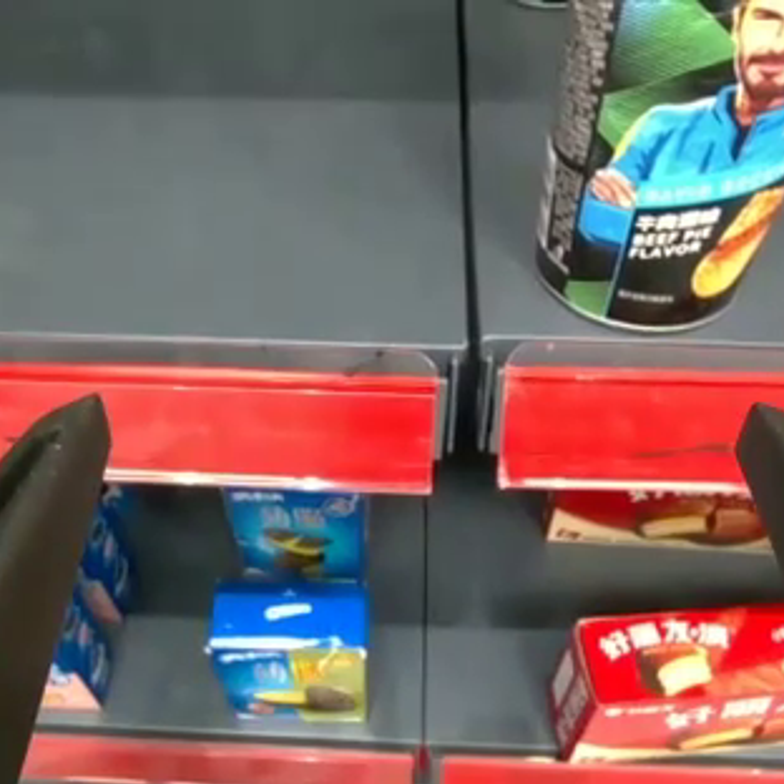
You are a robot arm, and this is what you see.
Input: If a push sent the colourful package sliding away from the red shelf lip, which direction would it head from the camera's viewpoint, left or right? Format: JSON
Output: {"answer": "left"}
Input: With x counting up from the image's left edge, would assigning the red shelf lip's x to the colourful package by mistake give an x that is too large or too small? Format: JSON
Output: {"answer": "too large"}
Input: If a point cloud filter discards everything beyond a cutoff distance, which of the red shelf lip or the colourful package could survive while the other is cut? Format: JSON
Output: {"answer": "the red shelf lip"}
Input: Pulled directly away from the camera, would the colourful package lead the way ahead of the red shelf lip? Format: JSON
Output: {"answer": "yes"}
